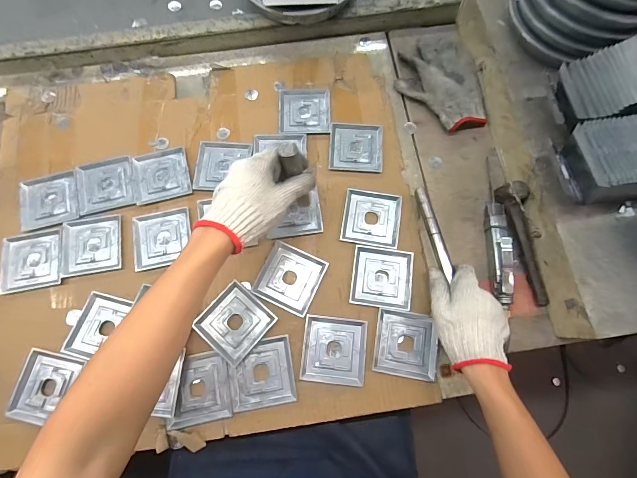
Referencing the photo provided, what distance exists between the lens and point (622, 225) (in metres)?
0.453

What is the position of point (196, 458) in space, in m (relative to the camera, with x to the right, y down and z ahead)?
(-0.172, 0.312, 0.458)

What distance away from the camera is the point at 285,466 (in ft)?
1.414

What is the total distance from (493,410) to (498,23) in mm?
595

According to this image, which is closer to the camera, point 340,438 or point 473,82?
point 340,438

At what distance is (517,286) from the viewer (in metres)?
0.494

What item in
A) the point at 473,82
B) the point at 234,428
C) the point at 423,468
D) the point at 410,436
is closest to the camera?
the point at 234,428

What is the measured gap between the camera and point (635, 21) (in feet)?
1.402

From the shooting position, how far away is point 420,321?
469 mm

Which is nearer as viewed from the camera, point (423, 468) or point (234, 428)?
point (234, 428)

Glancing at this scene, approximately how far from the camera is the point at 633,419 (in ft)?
3.549

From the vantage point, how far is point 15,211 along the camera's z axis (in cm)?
51.8

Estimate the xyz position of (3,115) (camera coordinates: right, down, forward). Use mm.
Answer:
(-549, -215, 562)

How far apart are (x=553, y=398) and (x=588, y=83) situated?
3.604 ft

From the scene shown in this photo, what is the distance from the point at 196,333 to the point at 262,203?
0.230 metres

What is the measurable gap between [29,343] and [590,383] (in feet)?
5.198

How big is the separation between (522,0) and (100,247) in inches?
30.30

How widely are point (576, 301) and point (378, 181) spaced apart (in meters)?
0.319

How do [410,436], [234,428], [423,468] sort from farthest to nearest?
[423,468] → [410,436] → [234,428]

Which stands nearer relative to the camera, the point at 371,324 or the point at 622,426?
the point at 371,324

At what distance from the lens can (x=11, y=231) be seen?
508 mm

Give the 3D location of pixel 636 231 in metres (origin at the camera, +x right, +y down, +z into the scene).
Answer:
(0.446, -0.011, 0.452)

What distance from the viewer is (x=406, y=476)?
45.9cm
